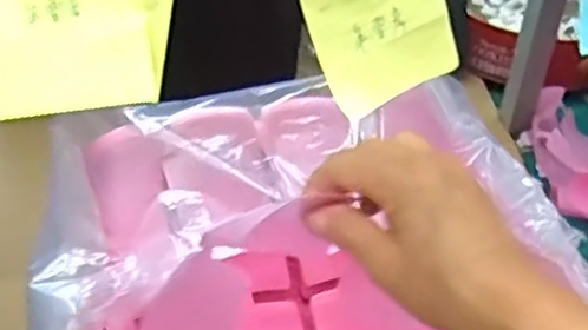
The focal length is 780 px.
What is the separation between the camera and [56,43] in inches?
14.61

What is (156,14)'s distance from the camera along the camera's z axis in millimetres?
377

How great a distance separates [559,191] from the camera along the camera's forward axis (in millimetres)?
814

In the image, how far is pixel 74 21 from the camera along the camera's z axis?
371mm

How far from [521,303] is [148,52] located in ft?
0.690

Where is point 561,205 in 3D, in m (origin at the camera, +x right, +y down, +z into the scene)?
(0.277, 0.042, 0.794)

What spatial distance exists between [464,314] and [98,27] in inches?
8.49

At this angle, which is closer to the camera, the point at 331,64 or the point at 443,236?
the point at 443,236

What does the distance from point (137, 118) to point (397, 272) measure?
1.258 feet

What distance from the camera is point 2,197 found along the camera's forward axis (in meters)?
0.842

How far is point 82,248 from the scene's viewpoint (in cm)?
54.0

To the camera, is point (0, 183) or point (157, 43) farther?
point (0, 183)

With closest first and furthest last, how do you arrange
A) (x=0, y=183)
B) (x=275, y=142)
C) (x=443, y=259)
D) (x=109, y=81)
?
1. (x=443, y=259)
2. (x=109, y=81)
3. (x=275, y=142)
4. (x=0, y=183)

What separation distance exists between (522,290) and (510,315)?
0.015m

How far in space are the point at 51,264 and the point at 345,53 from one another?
254 millimetres

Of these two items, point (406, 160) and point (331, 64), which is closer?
point (406, 160)

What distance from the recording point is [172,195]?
1.858ft

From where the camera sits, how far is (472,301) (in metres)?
0.338

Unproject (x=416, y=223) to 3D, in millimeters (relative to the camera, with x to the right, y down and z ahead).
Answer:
(55, 27, 351)

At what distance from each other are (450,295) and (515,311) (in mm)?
29

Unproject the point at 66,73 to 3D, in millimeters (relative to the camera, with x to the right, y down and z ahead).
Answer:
(-107, -43, 375)

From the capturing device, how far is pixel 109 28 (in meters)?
0.375

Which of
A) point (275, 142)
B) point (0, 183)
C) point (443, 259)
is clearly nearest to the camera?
point (443, 259)
